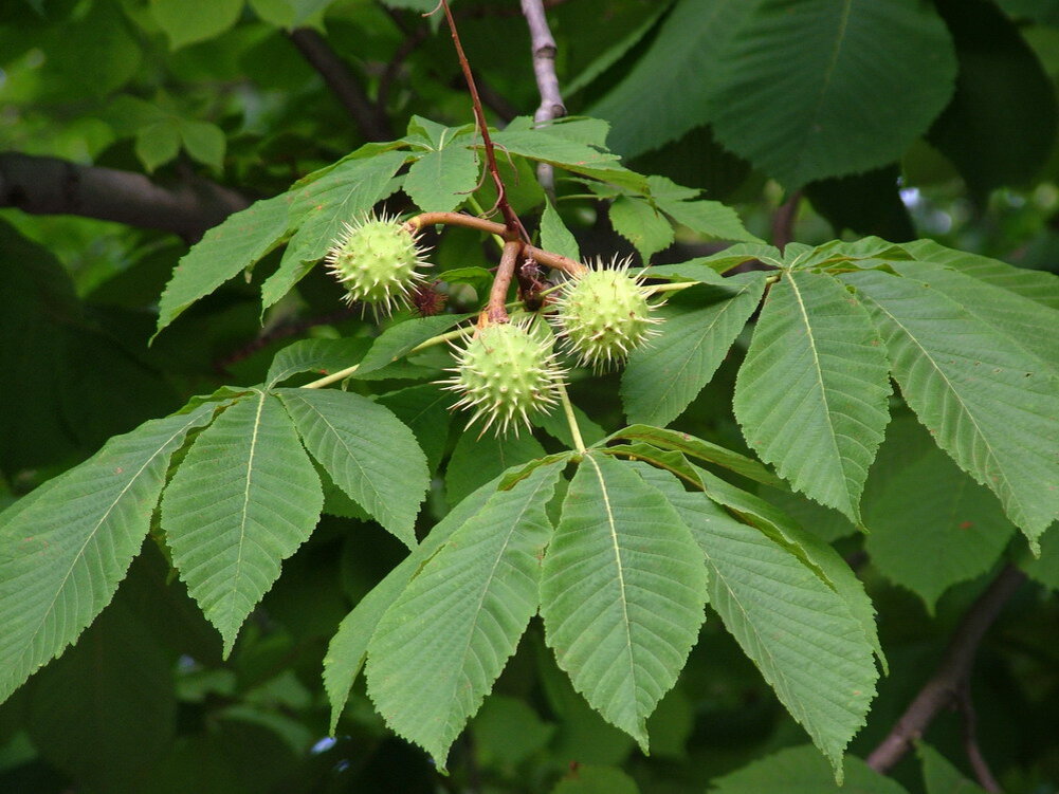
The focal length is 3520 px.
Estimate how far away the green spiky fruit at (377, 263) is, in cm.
165.6
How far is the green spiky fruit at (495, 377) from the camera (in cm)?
161.9
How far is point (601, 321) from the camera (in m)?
1.633
